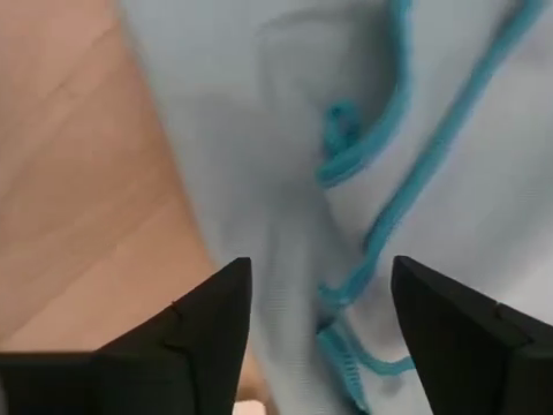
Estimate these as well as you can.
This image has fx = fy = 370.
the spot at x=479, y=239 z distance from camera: 14.8 cm
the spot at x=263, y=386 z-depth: 15.3 cm
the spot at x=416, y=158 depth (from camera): 13.4 cm
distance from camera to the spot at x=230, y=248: 13.0 cm
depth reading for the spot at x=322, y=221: 13.3 cm
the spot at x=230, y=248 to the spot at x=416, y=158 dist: 7.4 cm
